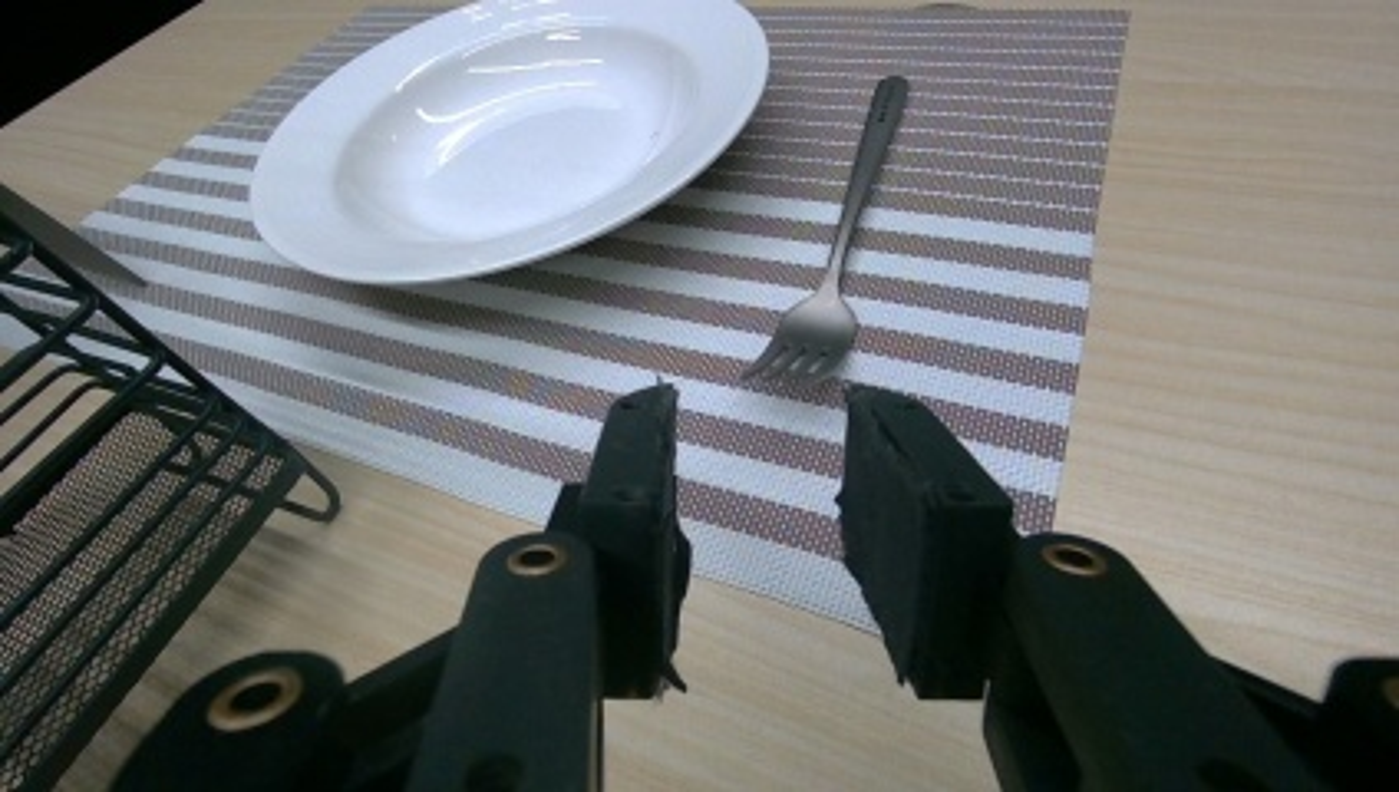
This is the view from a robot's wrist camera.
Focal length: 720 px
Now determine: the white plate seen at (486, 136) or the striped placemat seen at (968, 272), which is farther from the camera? The white plate
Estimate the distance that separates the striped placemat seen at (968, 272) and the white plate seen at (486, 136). About 8.7 inches
